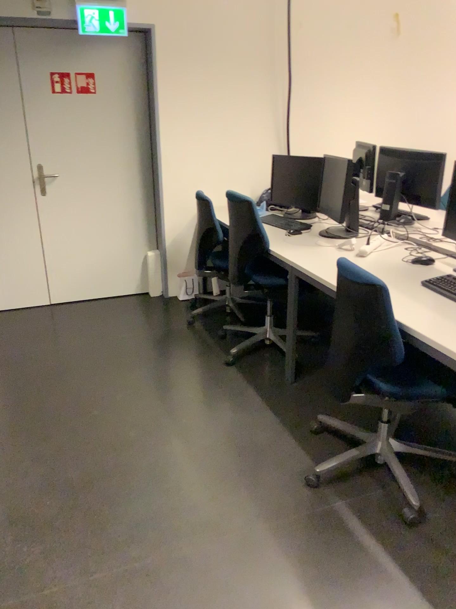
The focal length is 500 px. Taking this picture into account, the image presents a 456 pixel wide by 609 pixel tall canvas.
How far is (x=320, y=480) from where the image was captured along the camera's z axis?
2110 millimetres

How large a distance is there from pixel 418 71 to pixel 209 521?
4.08 metres

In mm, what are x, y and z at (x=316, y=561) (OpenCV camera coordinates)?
(309, 898, 1773)

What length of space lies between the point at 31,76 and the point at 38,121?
296 mm

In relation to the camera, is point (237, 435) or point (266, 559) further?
point (237, 435)

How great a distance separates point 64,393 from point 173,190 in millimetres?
1856

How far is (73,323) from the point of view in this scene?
371cm

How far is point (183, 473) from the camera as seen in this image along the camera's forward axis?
2198 mm

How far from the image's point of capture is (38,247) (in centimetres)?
390

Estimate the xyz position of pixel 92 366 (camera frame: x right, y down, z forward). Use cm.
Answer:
(-83, 38, 310)

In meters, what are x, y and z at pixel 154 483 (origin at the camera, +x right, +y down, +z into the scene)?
(-0.31, 0.76, 2.14)

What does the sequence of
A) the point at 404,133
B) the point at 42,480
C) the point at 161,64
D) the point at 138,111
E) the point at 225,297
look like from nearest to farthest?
the point at 42,480 → the point at 225,297 → the point at 161,64 → the point at 138,111 → the point at 404,133

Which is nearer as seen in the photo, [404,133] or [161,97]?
[161,97]

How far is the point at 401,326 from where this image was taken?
1.91 metres

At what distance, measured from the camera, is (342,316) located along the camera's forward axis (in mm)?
1964

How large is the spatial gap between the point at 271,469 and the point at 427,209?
2071 millimetres

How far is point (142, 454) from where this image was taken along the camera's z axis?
2317 mm

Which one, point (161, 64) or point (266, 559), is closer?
point (266, 559)

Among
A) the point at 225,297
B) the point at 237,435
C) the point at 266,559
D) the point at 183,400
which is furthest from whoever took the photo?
the point at 225,297

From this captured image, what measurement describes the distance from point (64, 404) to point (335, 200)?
190 cm

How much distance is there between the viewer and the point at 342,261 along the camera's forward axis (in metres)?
1.99

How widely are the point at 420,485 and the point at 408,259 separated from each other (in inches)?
45.8

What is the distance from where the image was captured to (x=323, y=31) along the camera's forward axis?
3.93 m
